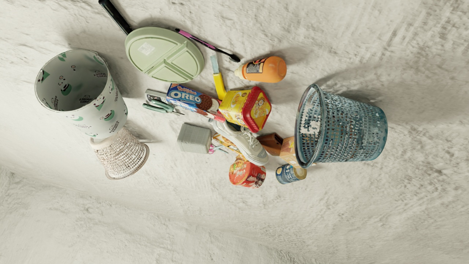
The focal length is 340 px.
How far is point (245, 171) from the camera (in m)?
1.360
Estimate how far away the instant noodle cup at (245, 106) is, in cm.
102.1
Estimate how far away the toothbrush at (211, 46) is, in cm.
89.0
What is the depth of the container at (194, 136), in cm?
131.9
